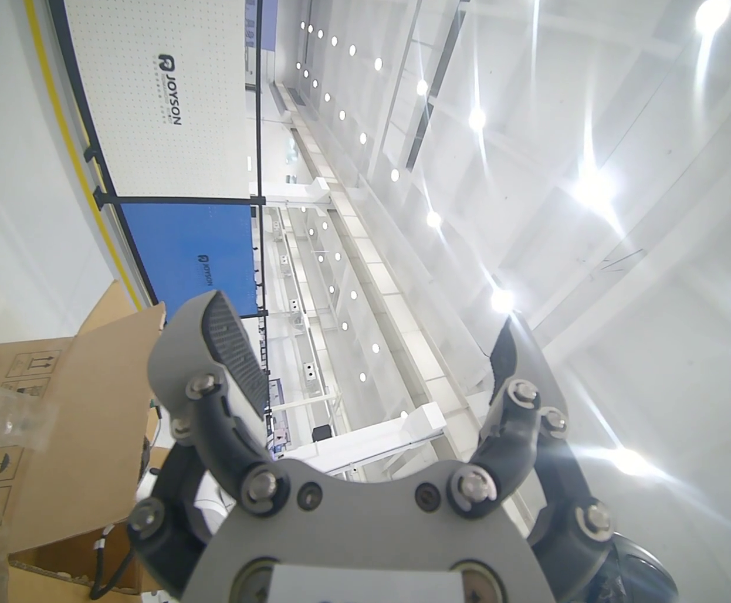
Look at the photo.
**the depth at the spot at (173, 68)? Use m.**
1.57

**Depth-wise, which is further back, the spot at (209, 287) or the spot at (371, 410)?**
spot at (371, 410)

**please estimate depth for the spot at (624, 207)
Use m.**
3.03

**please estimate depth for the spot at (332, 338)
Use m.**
8.05

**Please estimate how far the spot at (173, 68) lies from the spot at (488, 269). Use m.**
4.70

